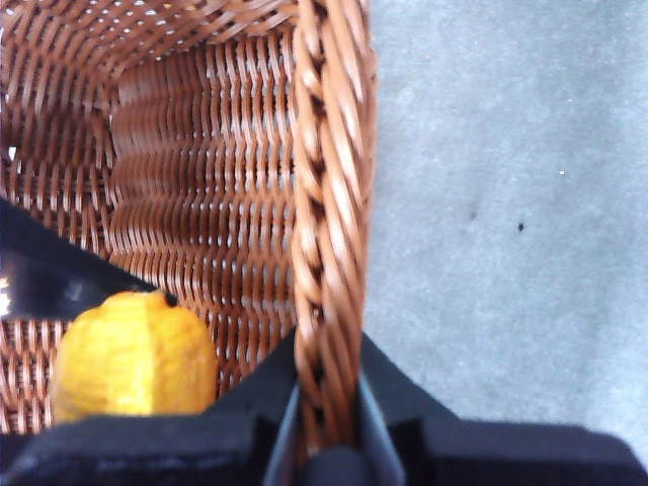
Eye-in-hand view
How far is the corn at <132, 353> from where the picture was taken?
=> Somewhere near 138 mm.
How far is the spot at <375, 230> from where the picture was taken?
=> Somewhere near 267 mm.
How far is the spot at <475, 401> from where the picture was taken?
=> Somewhere near 231 mm.
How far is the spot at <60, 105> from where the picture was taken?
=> Somewhere near 227 mm.
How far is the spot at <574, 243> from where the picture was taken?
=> Somewhere near 221 mm.
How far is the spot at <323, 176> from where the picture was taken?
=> Somewhere near 94 mm.
